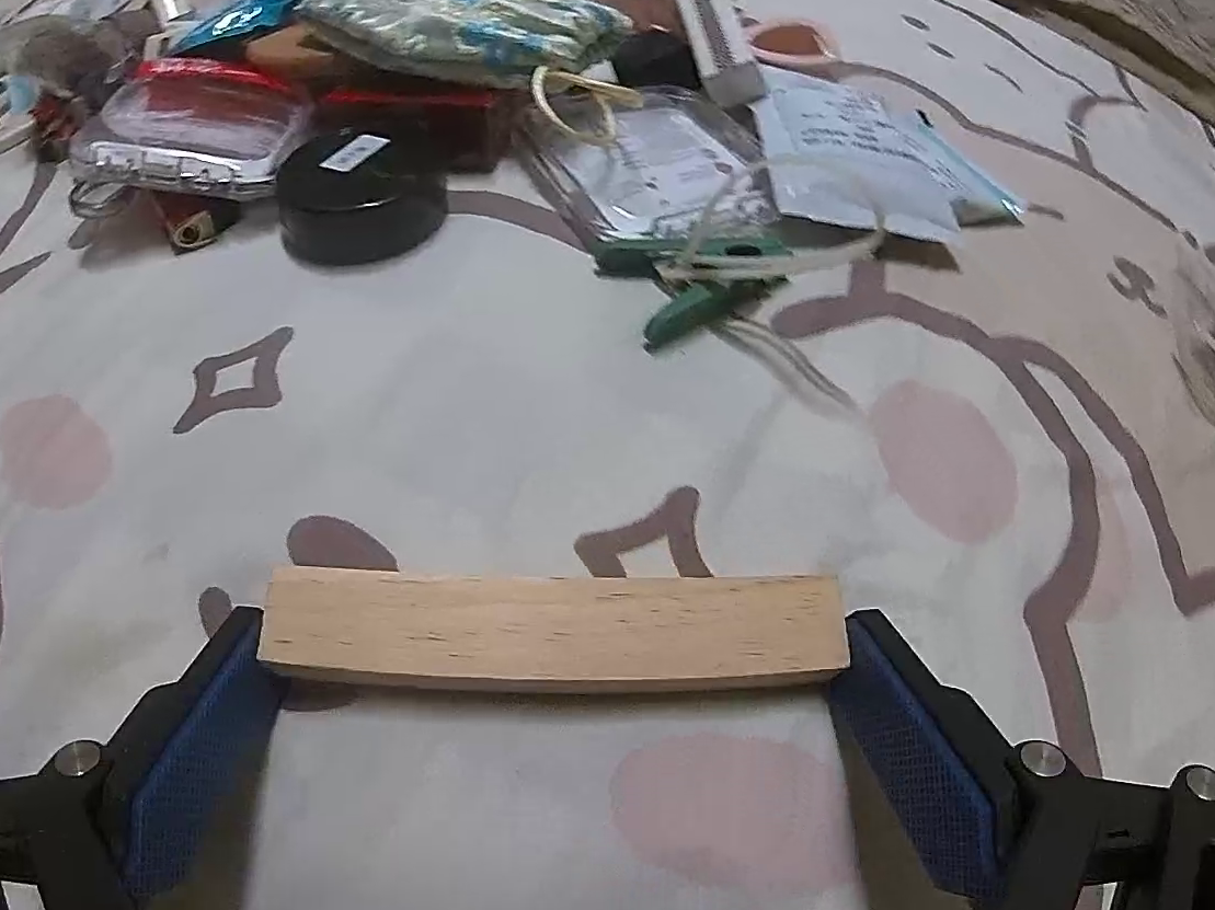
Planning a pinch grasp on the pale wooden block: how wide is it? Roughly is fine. Something like 2 cm.
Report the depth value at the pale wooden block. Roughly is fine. 10 cm.
